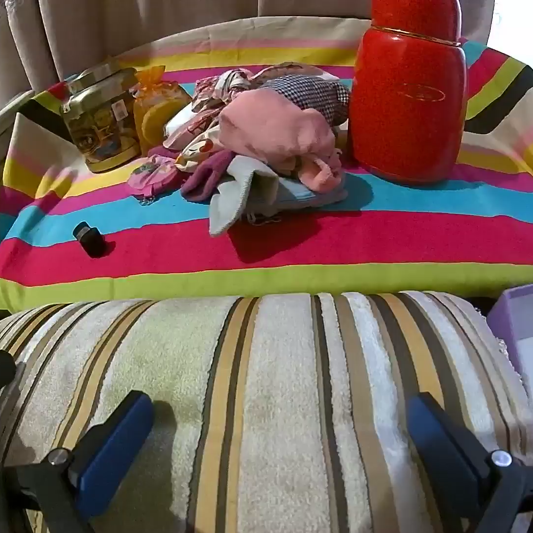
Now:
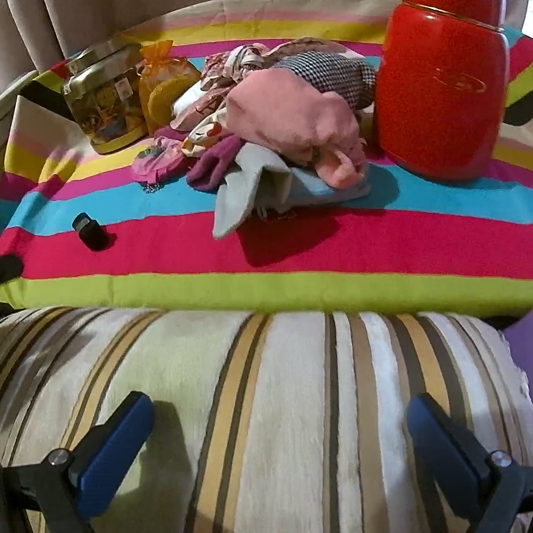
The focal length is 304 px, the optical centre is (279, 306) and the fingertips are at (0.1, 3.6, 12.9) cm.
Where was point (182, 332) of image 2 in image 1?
[175, 319]
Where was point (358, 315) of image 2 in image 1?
[342, 295]
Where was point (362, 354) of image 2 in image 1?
[349, 333]
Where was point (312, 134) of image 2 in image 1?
[295, 144]
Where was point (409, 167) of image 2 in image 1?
[381, 174]
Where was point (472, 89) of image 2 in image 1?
[434, 100]
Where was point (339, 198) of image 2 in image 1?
[319, 202]
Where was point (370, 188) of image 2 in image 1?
[346, 193]
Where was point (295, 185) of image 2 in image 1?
[280, 190]
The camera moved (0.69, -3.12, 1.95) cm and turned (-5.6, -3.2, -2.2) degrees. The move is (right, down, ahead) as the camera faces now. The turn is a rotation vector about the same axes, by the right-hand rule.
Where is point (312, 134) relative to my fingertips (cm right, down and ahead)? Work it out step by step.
Same point in image 1: (295, 144)
Lens distortion: large, but it mostly cancels out here
Without the rotation = (295, 144) rotated by (5.6, 3.2, 2.2) degrees = (321, 104)
Disparity in y = 104 − 134 = -30 px
Pixels from centre = 104 − 306 = -202 px
Depth = (focal length × move down − pixels from centre × move ahead) / disparity = (304 × (-3.12) − (-202) × 1.95) / (-30) = (-948.48 − (-393.9)) / (-30) = -554.58 / (-30) = 18.5 cm
Right of the camera ≈ 2.3 cm
Down from the camera ≈ -11.9 cm
Offset = (right, down, depth) − fingertips = (2.3, -11.9, 18.5) − (0.1, 3.6, 12.9) = (2.2, -15.5, 5.6) cm
Would closing now pinch that exact spot? no
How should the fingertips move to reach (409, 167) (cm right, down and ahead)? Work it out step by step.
Same point in image 1: (381, 174)
Lens distortion: too large to triangulate
Depth ≈ 25.3 cm
Right of the camera ≈ 12.7 cm
Down from the camera ≈ -13.5 cm
Offset = (right, down, depth) − fingertips = (12.7, -13.5, 25.3) − (0.1, 3.6, 12.9) = (12.6, -17.1, 12.4) cm
Would closing now pinch that exact spot? no
